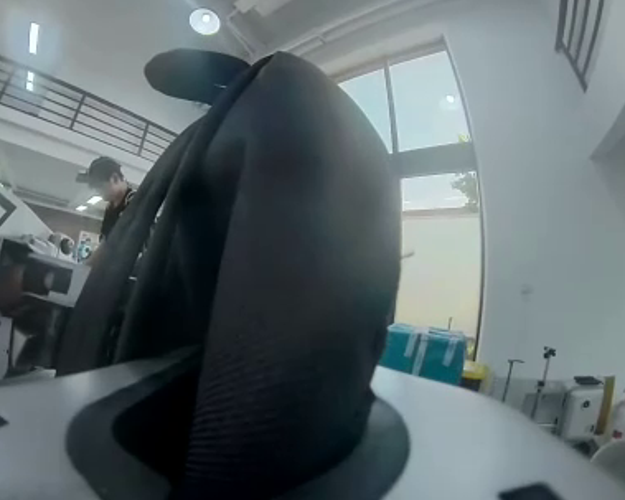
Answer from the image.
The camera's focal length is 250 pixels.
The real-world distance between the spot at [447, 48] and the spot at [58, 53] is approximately 5.86 m.
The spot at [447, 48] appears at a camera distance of 2.54 m.
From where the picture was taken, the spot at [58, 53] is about 1.88 m away.
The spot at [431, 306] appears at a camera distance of 2.64 m.
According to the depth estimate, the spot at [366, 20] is 2.69 m from the camera.
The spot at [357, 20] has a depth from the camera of 2.71 m.
